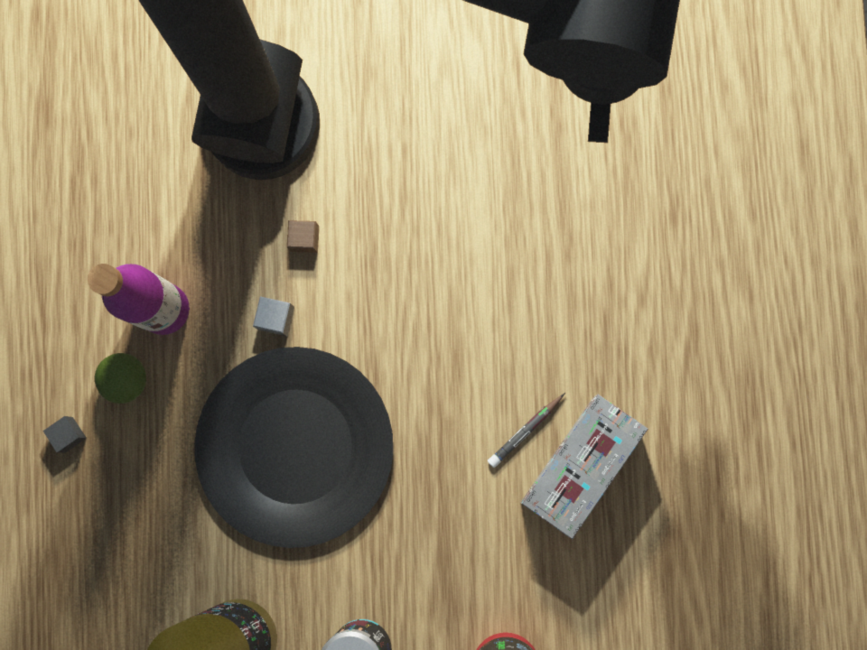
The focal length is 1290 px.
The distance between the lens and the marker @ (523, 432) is 5 ft.
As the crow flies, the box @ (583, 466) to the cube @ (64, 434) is 2 ft.
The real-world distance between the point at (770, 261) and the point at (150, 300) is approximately 2 ft.
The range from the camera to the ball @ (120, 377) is 5 ft.
